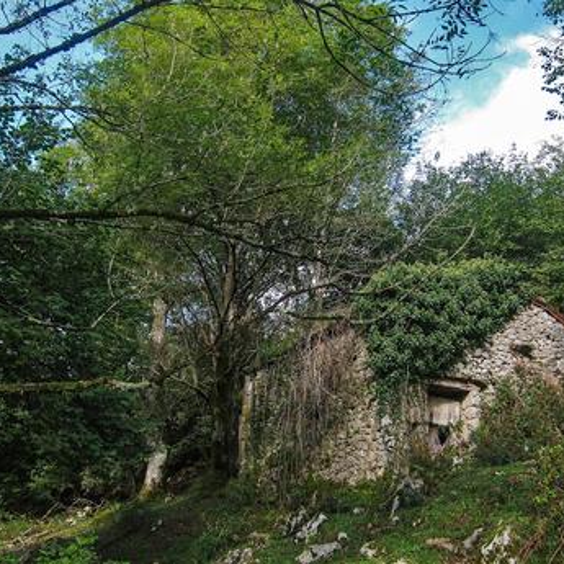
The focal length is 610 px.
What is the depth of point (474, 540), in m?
7.238
